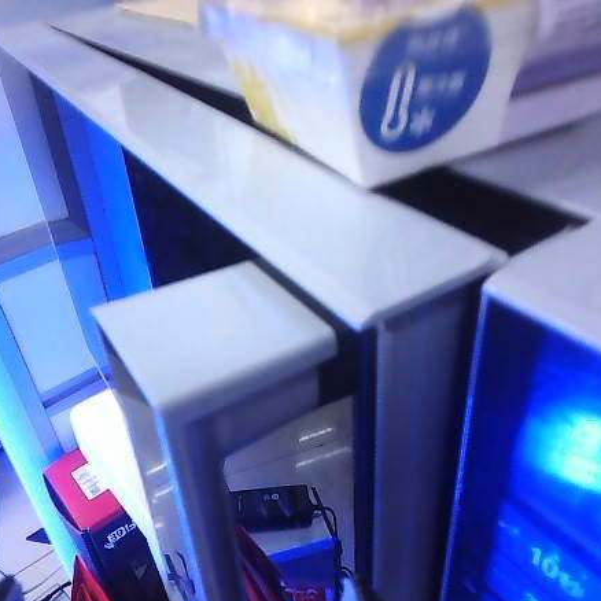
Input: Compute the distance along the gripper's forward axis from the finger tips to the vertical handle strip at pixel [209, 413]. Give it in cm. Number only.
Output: 2.2
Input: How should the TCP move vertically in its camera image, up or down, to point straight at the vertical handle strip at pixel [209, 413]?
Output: up
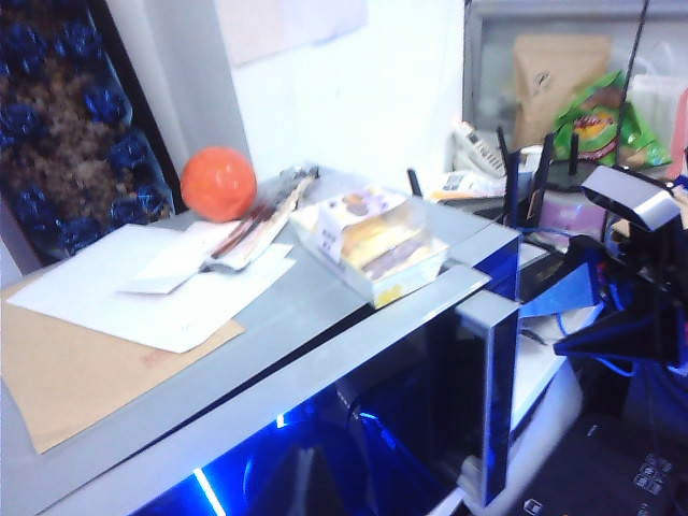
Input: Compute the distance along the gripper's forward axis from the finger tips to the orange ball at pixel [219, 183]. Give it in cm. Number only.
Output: 39.5
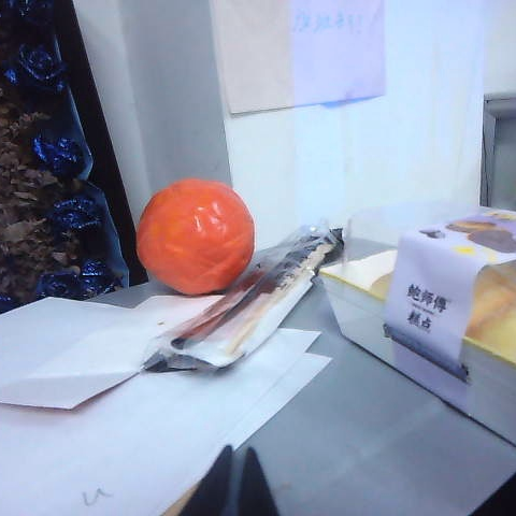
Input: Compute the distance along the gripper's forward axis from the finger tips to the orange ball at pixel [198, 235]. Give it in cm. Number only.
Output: 19.8
